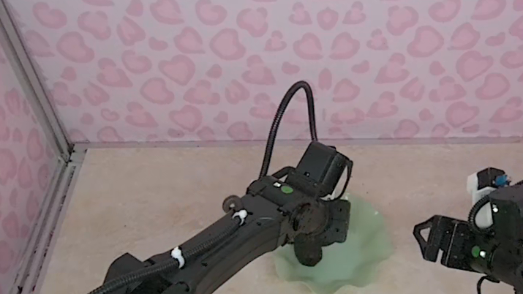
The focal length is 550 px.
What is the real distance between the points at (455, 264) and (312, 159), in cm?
24.4
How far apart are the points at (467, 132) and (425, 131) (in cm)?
9.6
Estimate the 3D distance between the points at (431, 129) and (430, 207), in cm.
21.4
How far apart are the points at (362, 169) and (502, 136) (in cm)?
35.0
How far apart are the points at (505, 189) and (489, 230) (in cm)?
10.1
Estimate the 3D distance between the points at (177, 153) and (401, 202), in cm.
50.6
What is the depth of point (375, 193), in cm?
114.3
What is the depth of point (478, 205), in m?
0.730
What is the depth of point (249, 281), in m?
1.013
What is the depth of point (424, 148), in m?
1.233
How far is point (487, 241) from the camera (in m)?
0.724
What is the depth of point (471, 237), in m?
0.752
